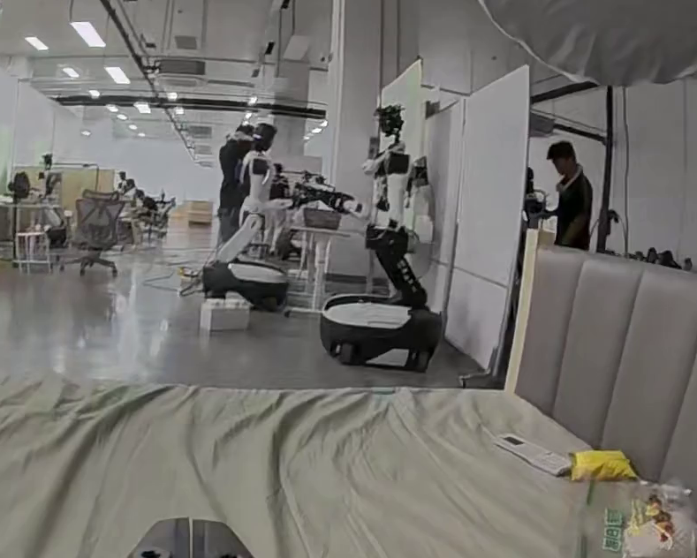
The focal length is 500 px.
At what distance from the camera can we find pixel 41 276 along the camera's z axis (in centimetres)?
445.7

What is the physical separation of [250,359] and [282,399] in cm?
195.2

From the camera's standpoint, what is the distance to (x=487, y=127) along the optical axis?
10.312ft

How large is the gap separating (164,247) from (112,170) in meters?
1.341

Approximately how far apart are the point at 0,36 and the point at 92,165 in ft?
8.905

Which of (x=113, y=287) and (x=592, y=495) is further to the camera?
(x=113, y=287)

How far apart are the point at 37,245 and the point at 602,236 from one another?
591.6 centimetres

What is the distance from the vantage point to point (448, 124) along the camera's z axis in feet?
12.781

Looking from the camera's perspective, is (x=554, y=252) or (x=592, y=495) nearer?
(x=592, y=495)

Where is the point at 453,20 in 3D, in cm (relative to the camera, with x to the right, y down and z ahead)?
(171.5, -366.7, 672.7)

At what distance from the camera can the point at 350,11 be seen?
5786 mm

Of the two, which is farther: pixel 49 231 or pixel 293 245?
pixel 49 231

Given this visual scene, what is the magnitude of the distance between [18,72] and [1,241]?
2997mm

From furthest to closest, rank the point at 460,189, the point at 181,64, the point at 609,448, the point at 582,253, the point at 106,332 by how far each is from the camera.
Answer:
the point at 181,64, the point at 460,189, the point at 106,332, the point at 582,253, the point at 609,448

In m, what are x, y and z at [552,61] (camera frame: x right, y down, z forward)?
(0.541, -0.534, 1.158)

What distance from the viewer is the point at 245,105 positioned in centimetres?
690.6

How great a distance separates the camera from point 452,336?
11.526 ft

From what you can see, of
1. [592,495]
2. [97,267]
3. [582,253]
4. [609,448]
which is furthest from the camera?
[97,267]

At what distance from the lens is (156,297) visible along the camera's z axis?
13.758 ft

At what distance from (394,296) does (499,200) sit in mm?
887

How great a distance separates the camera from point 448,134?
3901 millimetres

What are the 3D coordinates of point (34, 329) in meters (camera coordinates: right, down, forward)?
(-2.089, 0.332, 2.883)

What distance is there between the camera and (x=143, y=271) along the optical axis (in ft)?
17.194
